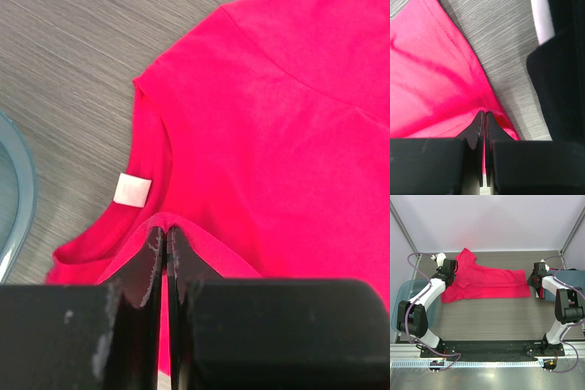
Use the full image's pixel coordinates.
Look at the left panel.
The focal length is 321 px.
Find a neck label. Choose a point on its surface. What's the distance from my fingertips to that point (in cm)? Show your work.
Where the fingertips would meet: at (167, 235), depth ≈ 14.9 cm
Neck label: at (132, 190), depth ≈ 27.9 cm
Forward = object depth - fingertip depth = 27.9 - 14.9 = 13.0 cm
Right of the fingertips ≈ -3.3 cm
Down from the fingertips ≈ -2.4 cm
Straight-line distance = √(forward² + right² + down²) = √(13.0² + (-3.3)² + (-2.4)²) = 13.6 cm
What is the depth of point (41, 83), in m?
0.301
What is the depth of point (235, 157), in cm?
30.2
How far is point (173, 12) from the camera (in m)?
0.316
